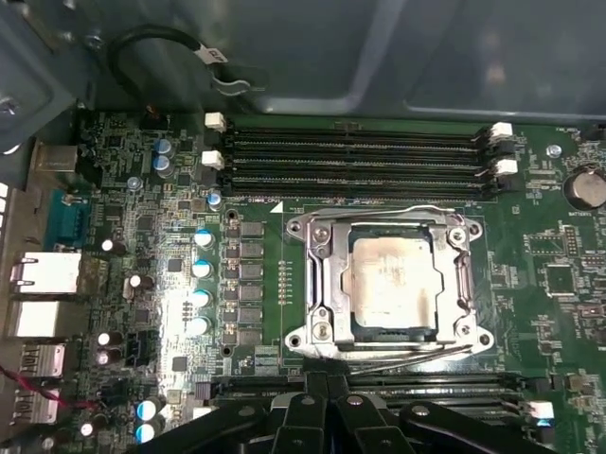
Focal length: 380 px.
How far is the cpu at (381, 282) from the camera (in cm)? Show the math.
Actual span ≈ 5.0 cm
Edges: (343, 282), (441, 282)
Apparent span = 441 - 343 = 98 px
Depth = focal length × actual span / apparent span = 380 × 5.0 / 98 = 19.4 cm
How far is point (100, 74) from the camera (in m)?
0.17
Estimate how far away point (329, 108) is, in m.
0.21
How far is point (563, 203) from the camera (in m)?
0.21
